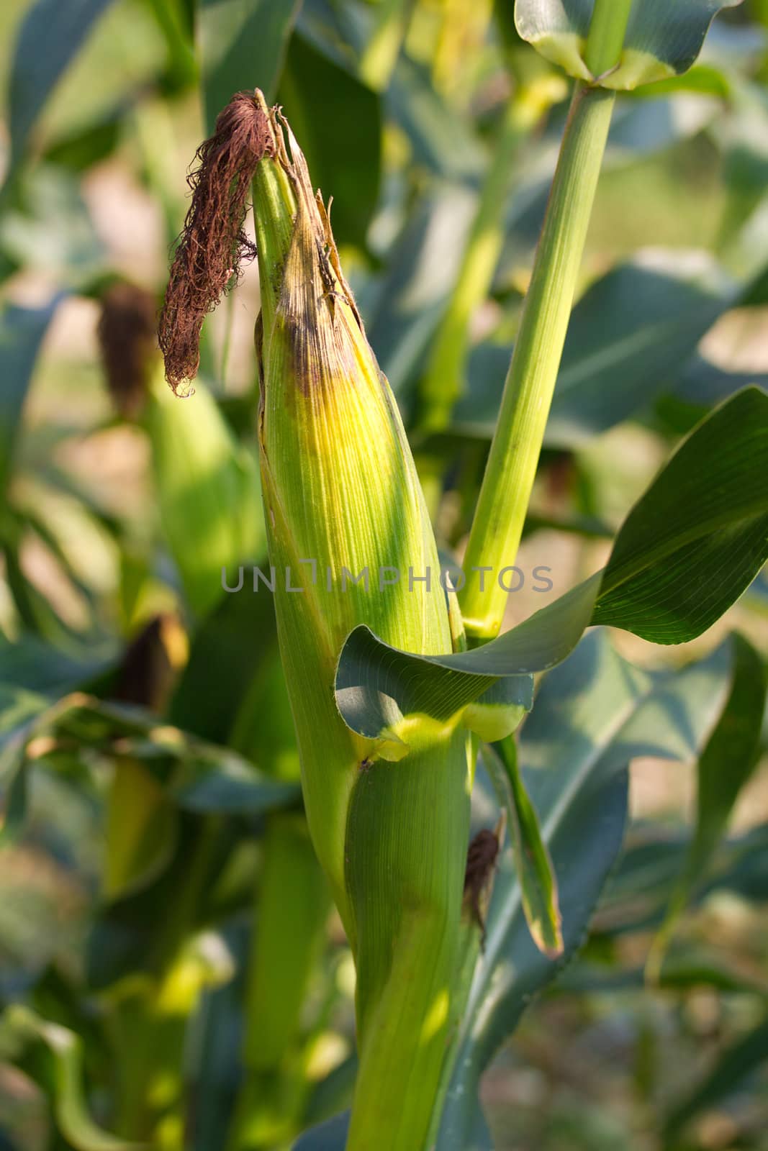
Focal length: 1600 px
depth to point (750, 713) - 65.1 centimeters
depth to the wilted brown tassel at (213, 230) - 46.2 centimeters
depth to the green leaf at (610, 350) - 74.7 centimeters
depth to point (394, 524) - 46.2 centimeters
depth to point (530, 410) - 46.6 centimeters
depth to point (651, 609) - 47.1 centimeters
